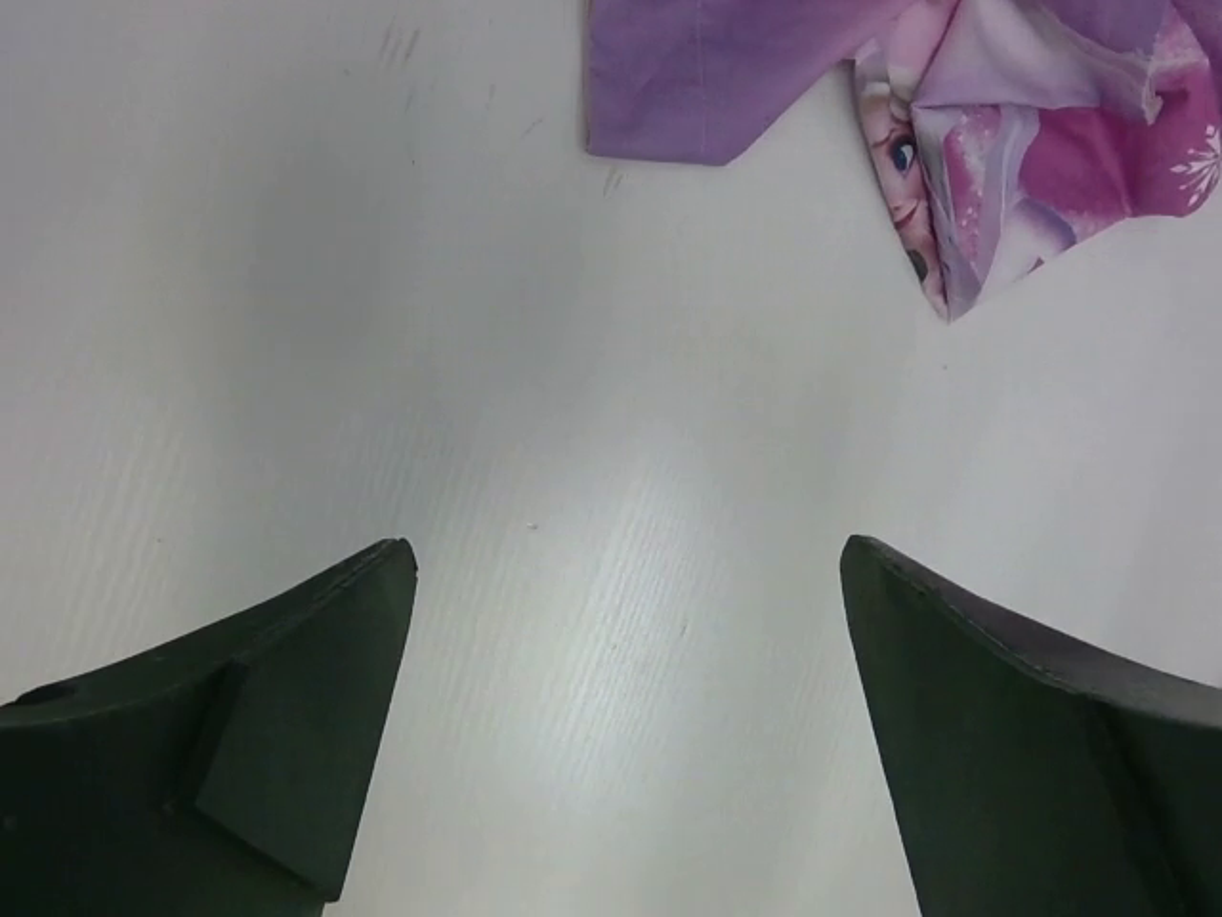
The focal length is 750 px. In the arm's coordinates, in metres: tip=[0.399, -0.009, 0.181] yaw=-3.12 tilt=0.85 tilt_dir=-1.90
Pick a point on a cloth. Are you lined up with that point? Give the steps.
Cloth: at (1028, 123)
Where the gripper would land, going straight down: (484, 475)
Gap right in the picture ≈ 0.265 m
Gap up in the picture ≈ 0.163 m
Picture right, in the arm's axes = (cos(yaw), sin(yaw)) = (cos(-3.12), sin(-3.12)) = (-1.000, -0.022)
Picture up, in the arm's axes = (-sin(yaw), cos(yaw)) = (0.022, -1.000)
Move = gap right × picture right + gap up × picture up = 0.265 × (-1.000, -0.022) + 0.163 × (0.022, -1.000) = (-0.261, -0.169) m
Goal = tip + move = (0.399, -0.009) + (-0.261, -0.169) = (0.138, -0.178) m
Length of the move = √((-0.261)² + (-0.169)²) = 0.311 m
Lined up (within 0.02 m)? 0.311 ≥ 0.02, so no
